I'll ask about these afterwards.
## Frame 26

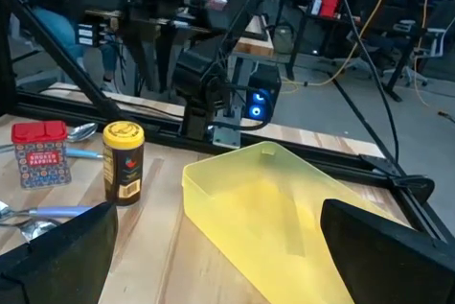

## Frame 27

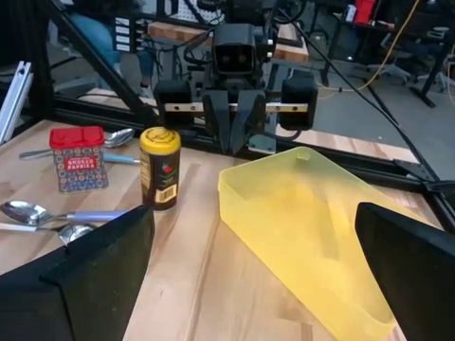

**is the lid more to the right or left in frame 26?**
Left.

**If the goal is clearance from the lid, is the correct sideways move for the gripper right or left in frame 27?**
Right.

